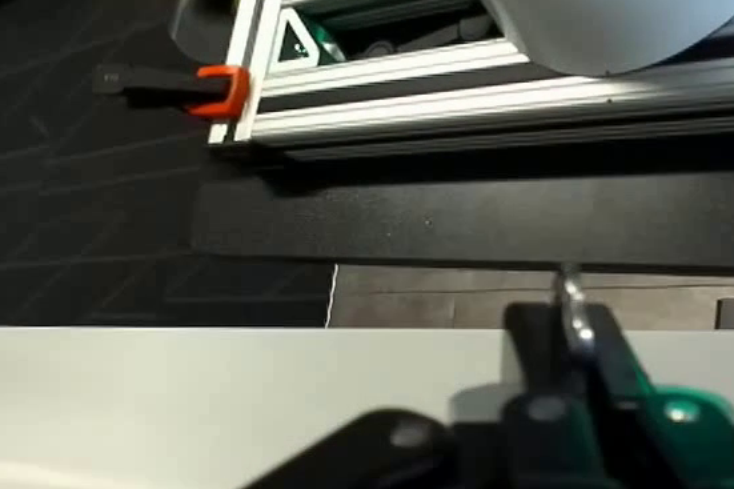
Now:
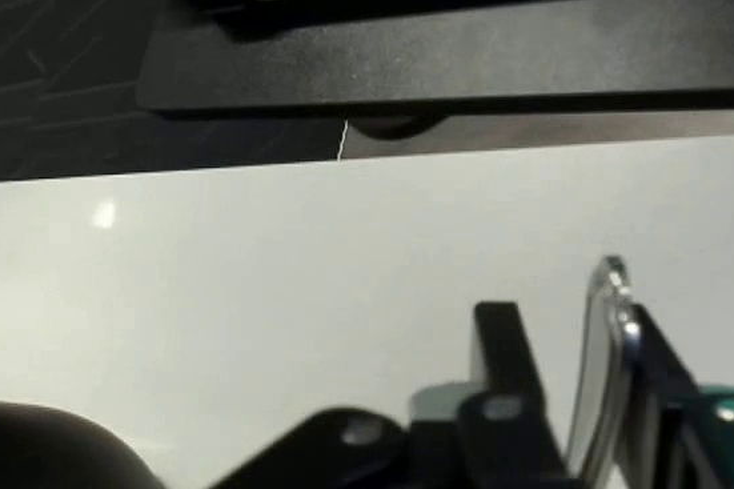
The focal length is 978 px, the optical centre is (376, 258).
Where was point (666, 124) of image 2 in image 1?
[659, 283]
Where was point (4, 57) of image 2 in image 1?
[7, 123]
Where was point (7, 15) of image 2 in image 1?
[6, 81]
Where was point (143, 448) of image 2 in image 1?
out of view
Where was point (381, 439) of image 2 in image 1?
on the gripper
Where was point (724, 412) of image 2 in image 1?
on the gripper
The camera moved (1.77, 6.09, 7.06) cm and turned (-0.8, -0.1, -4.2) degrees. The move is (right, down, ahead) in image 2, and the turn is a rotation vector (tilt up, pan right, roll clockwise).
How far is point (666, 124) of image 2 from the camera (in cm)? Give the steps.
Same point in image 1: (659, 283)
Lens distortion: small
Without the rotation = (659, 283) rotated by (0.8, 0.1, 4.2) degrees = (659, 290)
Parallax in y = 290 - 124 = 166 px
Pixels from centre = 290 - 258 = 32 px
Depth = (focal length * move down - pixels from centre * move ahead) / parallax = (978 * 6.09 - 32 * 7.06) / 166 = (5956.02 - 225.92) / 166 = 5730.1 / 166 = 34.5 cm
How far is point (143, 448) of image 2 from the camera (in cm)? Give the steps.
Same point in image 1: out of view, so can't triangulate
Depth by eye ≈ 37.7 cm
